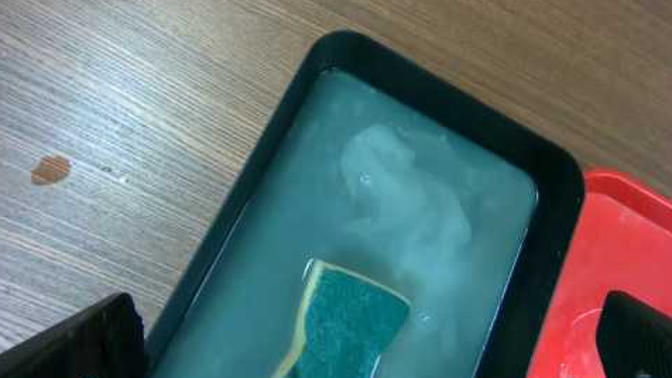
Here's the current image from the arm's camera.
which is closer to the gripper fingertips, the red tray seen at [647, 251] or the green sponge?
The green sponge.
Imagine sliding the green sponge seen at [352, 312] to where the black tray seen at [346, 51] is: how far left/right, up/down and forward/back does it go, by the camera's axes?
Left by 0.5 cm; up by 14.6 cm; forward by 3.3 cm.
